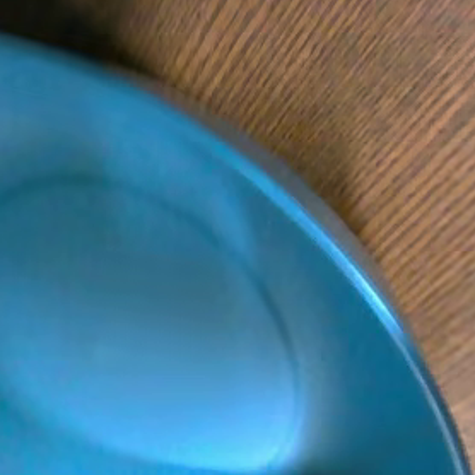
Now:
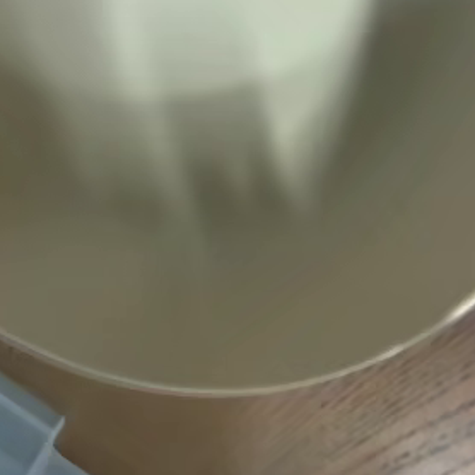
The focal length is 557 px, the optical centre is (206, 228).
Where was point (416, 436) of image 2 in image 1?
out of view
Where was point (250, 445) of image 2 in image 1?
out of view
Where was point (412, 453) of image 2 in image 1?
out of view
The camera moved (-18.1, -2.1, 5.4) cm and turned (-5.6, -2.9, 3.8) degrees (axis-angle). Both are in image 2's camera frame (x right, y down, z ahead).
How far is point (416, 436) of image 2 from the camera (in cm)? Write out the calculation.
In image 1: out of view, so can't triangulate
Depth by eye ≈ 18.8 cm
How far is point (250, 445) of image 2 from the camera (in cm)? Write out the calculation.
In image 1: out of view, so can't triangulate
Depth by eye ≈ 22.5 cm
